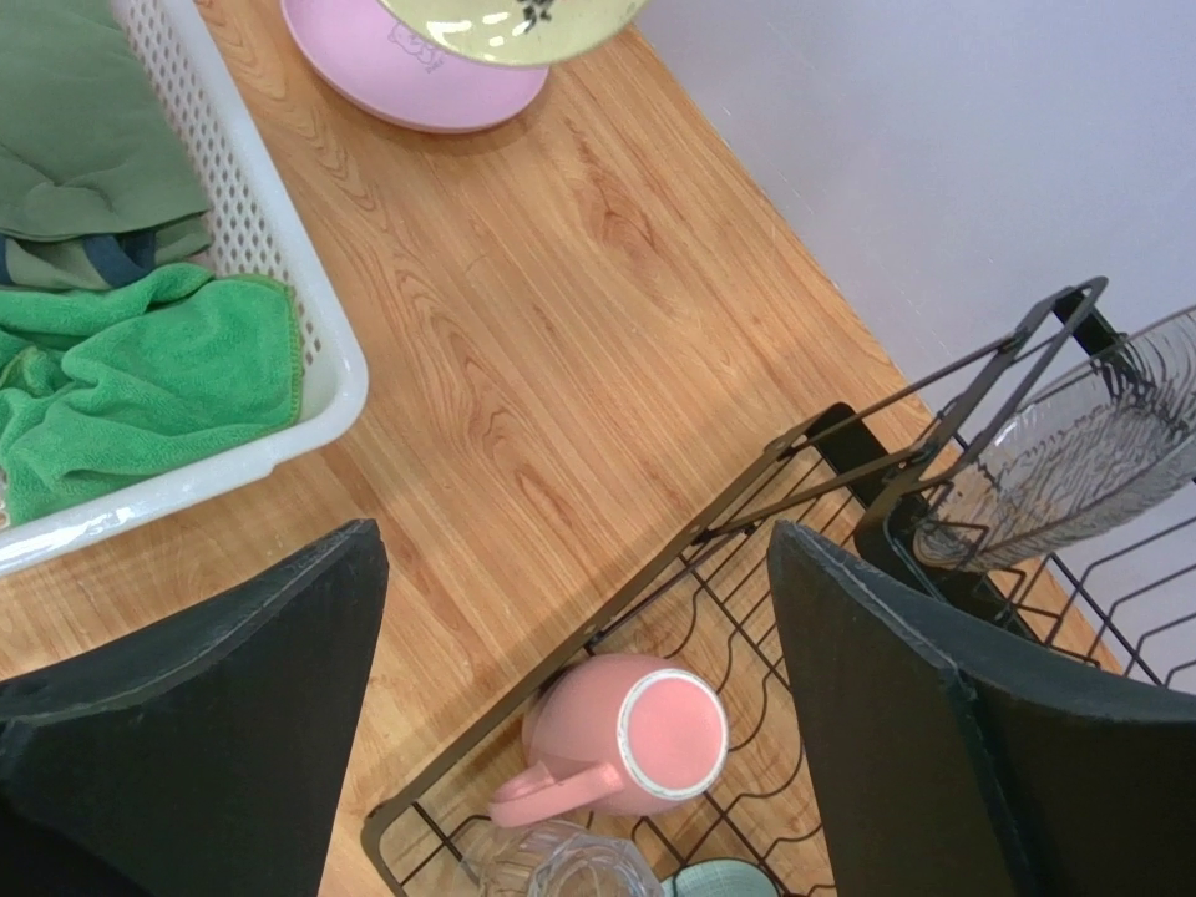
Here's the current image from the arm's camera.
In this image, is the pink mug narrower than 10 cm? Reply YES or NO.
YES
